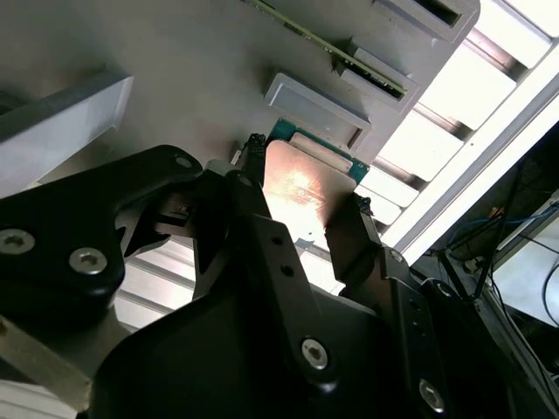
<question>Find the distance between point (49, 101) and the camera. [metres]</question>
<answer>0.135m</answer>
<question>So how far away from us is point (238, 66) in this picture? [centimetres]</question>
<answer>18.1cm</answer>
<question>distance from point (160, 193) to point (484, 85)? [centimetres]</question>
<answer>18.4cm</answer>
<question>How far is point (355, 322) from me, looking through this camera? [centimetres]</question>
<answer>8.4cm</answer>
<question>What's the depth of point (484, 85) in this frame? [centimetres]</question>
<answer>18.8cm</answer>
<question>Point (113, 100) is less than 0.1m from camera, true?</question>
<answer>no</answer>
